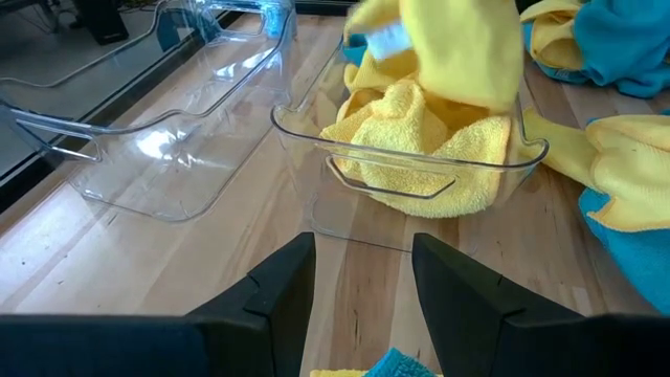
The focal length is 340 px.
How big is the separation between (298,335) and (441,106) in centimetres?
24.5

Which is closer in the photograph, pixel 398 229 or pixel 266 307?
pixel 266 307

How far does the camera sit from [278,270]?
77 millimetres

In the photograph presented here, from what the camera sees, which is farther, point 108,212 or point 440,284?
point 108,212

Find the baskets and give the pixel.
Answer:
(157, 136)

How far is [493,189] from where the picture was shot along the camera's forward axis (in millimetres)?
189

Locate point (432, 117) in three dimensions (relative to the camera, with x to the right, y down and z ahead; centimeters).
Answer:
(7.7, -6.0, 27.5)

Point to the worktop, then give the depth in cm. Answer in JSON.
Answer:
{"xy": [137, 283], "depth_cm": 25.0}

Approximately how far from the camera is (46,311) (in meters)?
0.236

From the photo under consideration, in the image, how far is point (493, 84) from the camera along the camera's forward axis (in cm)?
25.1

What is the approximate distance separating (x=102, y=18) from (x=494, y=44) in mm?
3360

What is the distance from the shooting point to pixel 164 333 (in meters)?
0.034

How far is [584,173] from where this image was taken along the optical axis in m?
0.282

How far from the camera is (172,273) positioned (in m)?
0.255

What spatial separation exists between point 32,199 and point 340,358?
1.061 feet

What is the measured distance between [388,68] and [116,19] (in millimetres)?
3264

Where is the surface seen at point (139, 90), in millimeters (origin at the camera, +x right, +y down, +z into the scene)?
(-265, -136, 450)

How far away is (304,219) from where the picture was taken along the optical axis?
0.288 m

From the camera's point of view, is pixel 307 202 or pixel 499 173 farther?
pixel 307 202
